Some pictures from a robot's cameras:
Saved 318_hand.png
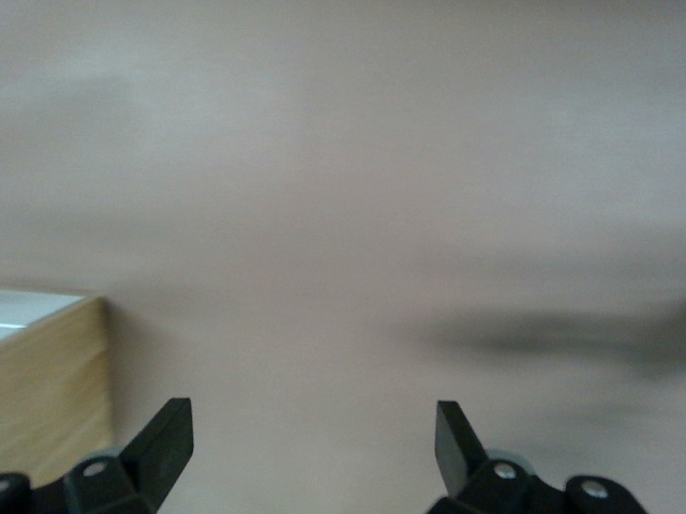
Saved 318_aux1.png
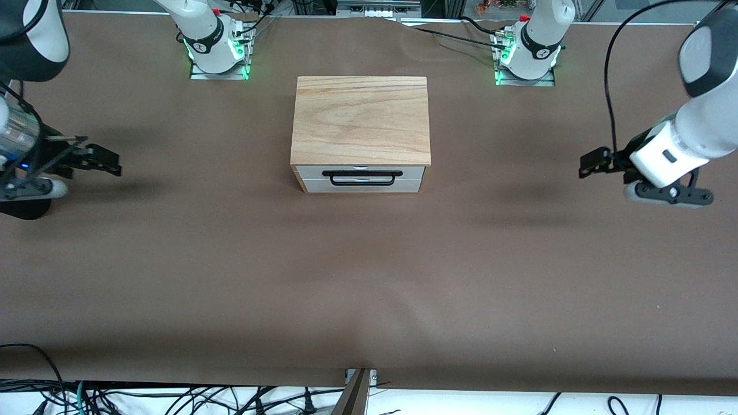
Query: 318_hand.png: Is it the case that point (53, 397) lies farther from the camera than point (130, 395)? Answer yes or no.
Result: no
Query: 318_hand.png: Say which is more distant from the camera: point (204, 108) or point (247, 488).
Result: point (247, 488)
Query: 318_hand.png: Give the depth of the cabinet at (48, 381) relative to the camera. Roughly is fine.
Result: around 45 cm
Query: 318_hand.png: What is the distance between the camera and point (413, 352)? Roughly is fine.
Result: around 53 cm
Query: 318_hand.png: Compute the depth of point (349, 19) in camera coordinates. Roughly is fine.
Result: around 44 cm
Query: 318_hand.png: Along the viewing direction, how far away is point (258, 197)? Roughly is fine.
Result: around 49 cm
